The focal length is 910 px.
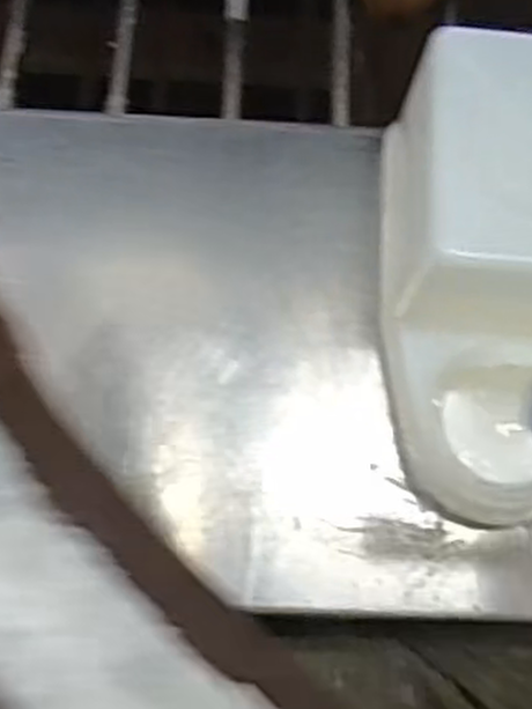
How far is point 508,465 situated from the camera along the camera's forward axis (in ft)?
1.282

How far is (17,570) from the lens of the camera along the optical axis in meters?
0.154

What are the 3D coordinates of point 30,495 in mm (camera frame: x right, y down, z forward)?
(-40, 24, 161)

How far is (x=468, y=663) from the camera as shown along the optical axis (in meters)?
0.491

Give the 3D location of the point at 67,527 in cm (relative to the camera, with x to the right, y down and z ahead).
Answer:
(-3.4, 2.9, 16.2)

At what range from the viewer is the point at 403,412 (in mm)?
416

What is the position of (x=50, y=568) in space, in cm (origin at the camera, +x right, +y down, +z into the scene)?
(-3.6, 3.5, 15.7)

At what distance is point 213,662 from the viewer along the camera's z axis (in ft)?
0.555

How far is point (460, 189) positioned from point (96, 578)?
0.242 m

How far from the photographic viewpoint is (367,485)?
421 millimetres

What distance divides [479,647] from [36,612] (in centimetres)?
39.1

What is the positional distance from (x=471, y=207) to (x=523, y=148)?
0.032 meters

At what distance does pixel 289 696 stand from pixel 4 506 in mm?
64

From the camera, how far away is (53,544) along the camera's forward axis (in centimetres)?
15.9

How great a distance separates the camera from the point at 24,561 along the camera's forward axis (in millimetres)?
155

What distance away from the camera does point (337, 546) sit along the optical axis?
16.29 inches
